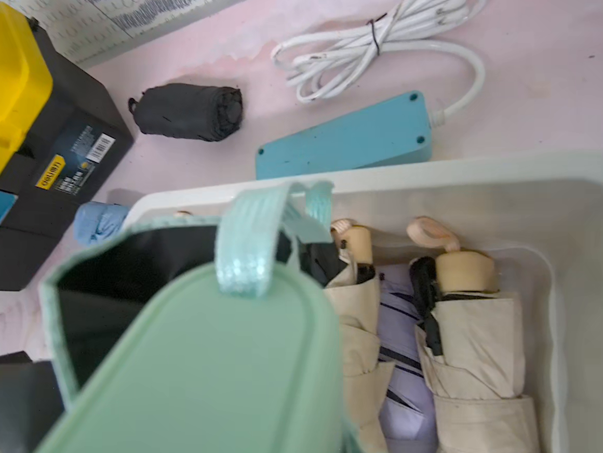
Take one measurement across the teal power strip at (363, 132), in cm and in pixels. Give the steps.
True span ≈ 14.6 cm
Edge pixels: (268, 143), (430, 125)
Apparent span = sqrt((430 - 268)^2 + (143 - 125)^2) = 163 px
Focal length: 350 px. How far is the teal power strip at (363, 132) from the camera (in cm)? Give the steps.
Depth = focal length * true span / apparent span = 350 * 14.6 / 163 = 31.3 cm
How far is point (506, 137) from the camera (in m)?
0.276
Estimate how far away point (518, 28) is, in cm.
28.3
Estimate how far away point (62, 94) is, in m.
0.395
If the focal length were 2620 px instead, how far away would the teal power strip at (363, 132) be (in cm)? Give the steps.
Depth = focal length * true span / apparent span = 2620 * 14.6 / 163 = 234.7 cm
